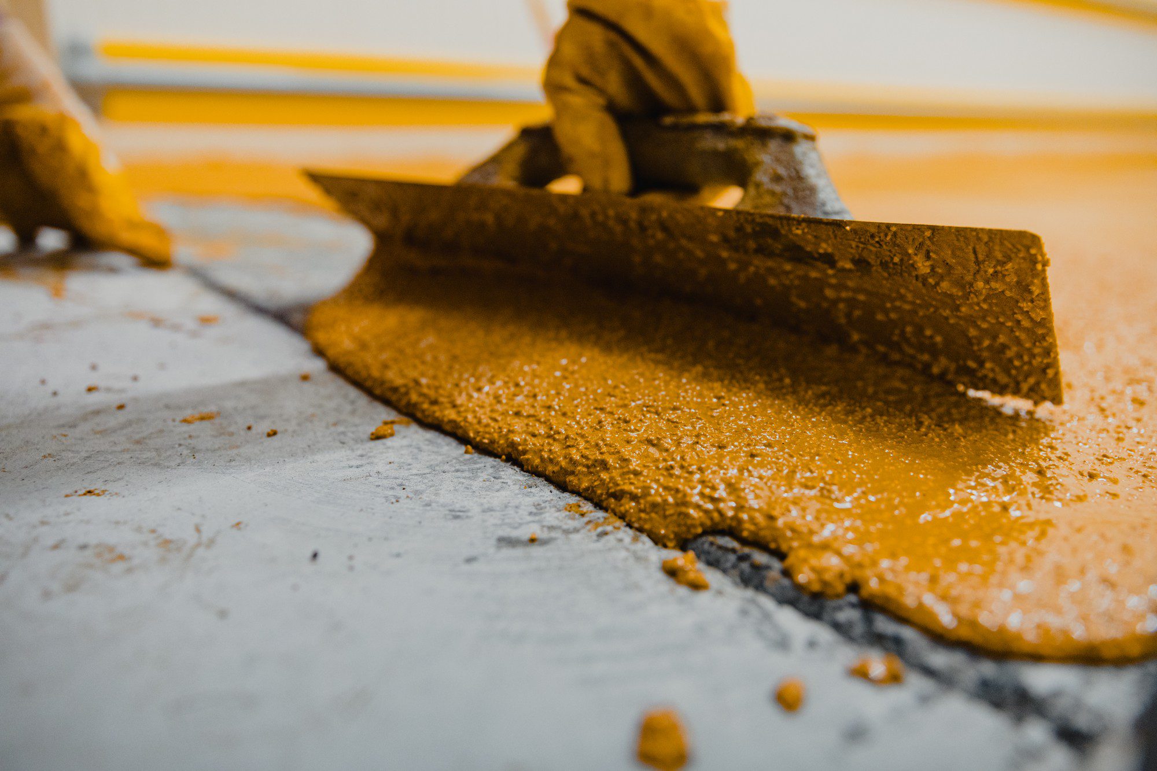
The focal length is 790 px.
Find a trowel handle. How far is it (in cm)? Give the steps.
Pixel: (692, 162)
Opposite edges: (466, 173), (824, 169)
Size in pixels = √((824 - 466)² + (173 - 169)²) = 358 px
Actual size ≈ 18.2 cm
Depth = focal length · actual size / size in pixels = 790 · 18.2 / 358 = 40.2 cm
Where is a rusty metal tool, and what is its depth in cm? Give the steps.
Pixel: (744, 249)
Opposite edges: (310, 174), (1050, 313)
Size in pixels = √((1050 - 310)² + (313 - 174)²) = 753 px
Actual size ≈ 35.6 cm
Depth = focal length · actual size / size in pixels = 790 · 35.6 / 753 = 37.3 cm
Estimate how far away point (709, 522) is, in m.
0.262
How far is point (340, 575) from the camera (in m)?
0.243
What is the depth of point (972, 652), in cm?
21.9
